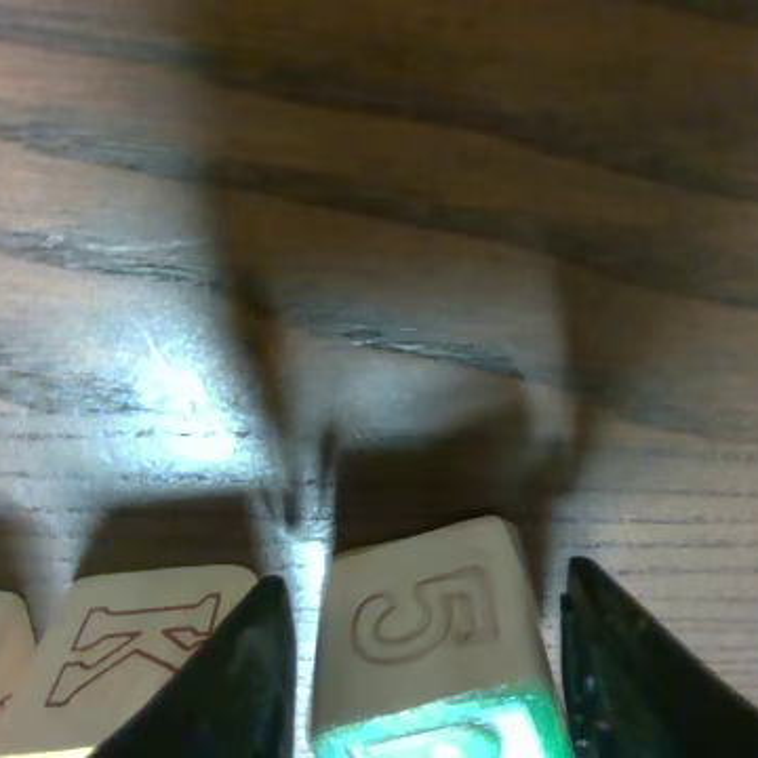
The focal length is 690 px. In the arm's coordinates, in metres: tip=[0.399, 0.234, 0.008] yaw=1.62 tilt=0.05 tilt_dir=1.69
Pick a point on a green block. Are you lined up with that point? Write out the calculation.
Green block: at (497, 723)
Spot straight below the gripper: (408, 627)
Error right in the image ~ 0.010 m
Error up in the image ~ 0.001 m
Image right, in the arm's axes = (cos(yaw), sin(yaw)) = (cos(1.62), sin(1.62)) = (-0.049, 0.999)
Image up, in the arm's axes = (-sin(yaw), cos(yaw)) = (-0.999, -0.049)
Move = error right * image right + error up * image up = 0.010 * (-0.049, 0.999) + 0.001 * (-0.999, -0.049) = (-0.001, 0.010) m
New position = tip + move = (0.399, 0.234) + (-0.001, 0.010) = (0.398, 0.244) m
Length of the move = sqrt((-0.001)**2 + 0.010**2) = 0.010 m
Lined up (within 0.02 m)? 0.010 < 0.02, so yes
